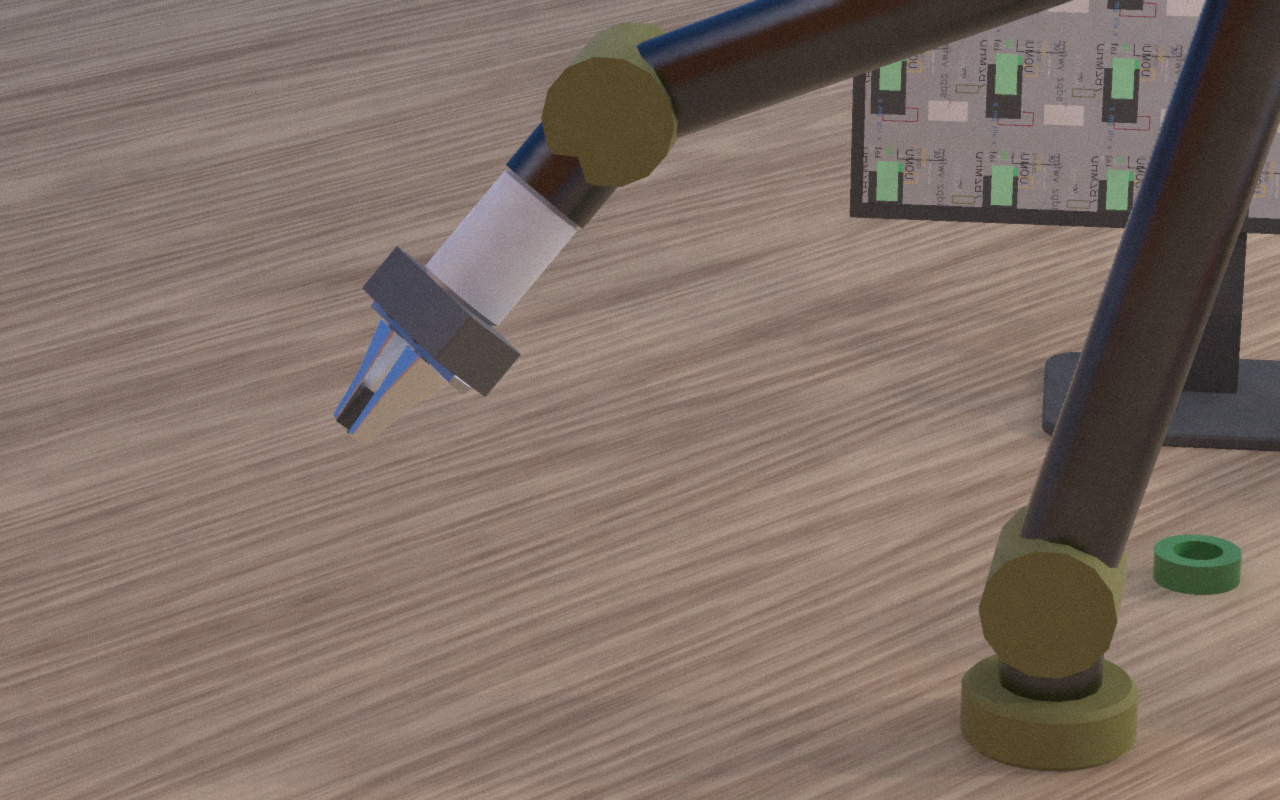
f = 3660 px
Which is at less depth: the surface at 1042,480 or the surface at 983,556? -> The surface at 1042,480.
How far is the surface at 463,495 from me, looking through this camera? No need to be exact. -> 2.4 m.
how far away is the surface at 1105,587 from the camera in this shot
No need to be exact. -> 2.0 m.
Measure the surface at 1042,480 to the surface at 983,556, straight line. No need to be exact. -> 0.3 m.
